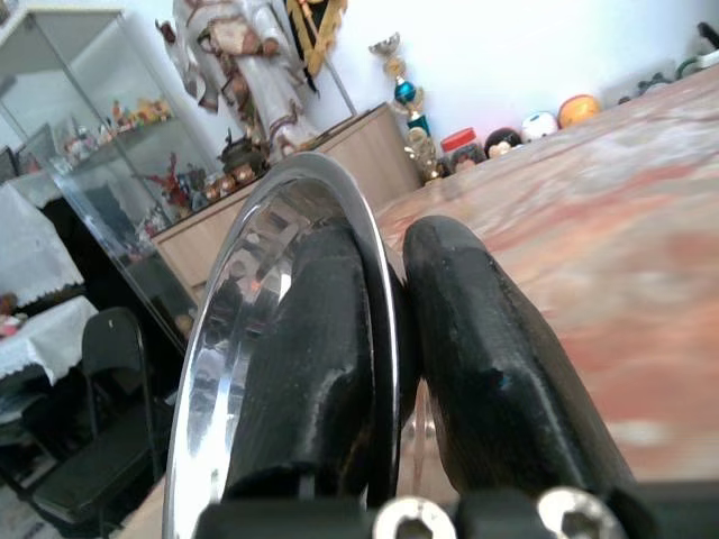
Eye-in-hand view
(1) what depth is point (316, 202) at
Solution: 13.5 cm.
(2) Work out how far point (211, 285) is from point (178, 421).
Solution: 6.0 cm.
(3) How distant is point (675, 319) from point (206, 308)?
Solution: 29.0 cm.
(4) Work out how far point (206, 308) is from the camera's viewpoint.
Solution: 19.6 cm.
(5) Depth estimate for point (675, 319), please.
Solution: 28.9 cm.
